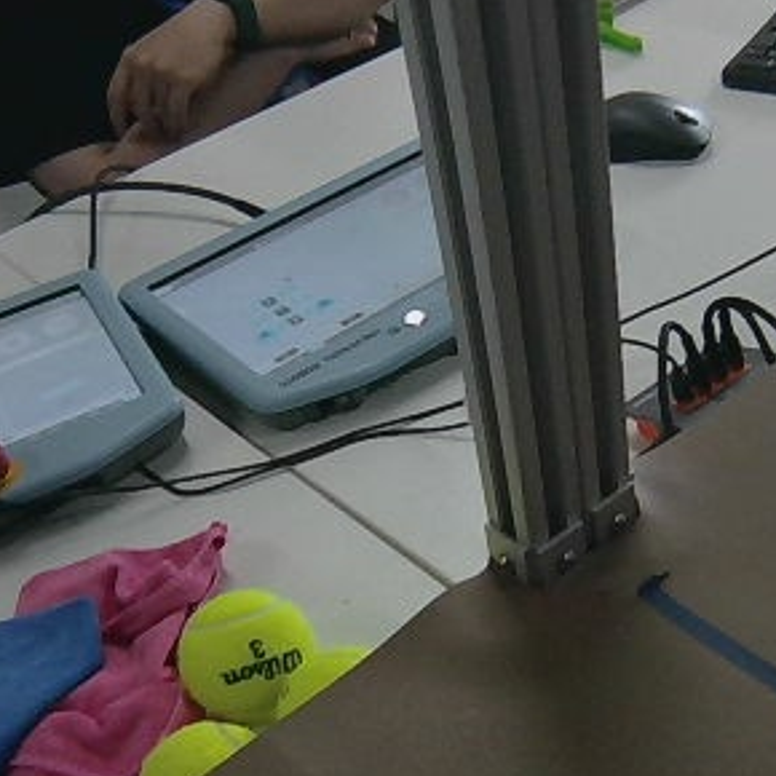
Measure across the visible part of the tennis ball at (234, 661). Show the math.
Physical size ≈ 6.2 cm
Endpoints: (205, 707), (276, 597)
Size in pixels = √((276 - 205)² + (707 - 597)²) = 131 px
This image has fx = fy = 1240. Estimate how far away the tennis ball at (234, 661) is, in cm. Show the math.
Depth = focal length · physical size / size in pixels = 1240 · 6.2 / 131 = 58.7 cm
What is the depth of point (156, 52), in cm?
111.8
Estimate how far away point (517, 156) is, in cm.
40.8
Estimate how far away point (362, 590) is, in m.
0.67
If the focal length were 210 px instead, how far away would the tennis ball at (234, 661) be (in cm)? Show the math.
Depth = focal length · physical size / size in pixels = 210 · 6.2 / 131 = 9.9 cm
